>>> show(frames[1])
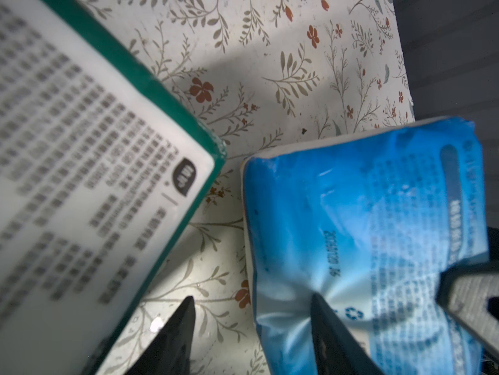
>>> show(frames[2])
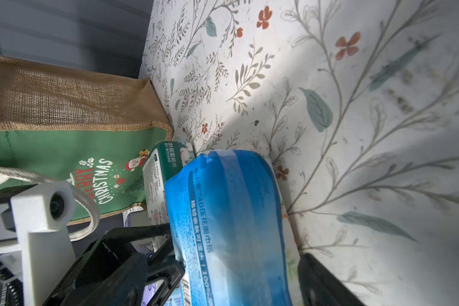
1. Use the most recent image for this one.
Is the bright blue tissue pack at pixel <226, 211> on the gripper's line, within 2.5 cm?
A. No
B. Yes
B
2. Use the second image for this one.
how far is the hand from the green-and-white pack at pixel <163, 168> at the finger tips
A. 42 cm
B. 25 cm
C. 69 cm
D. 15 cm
D
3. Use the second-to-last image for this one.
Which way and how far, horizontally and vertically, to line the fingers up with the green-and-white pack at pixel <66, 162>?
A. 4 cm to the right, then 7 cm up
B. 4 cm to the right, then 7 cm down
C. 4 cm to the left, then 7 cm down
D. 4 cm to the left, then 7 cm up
D
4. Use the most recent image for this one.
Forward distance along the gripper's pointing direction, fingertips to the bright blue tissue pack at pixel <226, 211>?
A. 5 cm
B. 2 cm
B
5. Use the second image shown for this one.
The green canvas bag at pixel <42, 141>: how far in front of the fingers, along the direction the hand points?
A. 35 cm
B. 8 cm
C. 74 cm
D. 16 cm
D
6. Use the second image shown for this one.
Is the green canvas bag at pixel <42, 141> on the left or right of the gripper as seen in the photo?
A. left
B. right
A
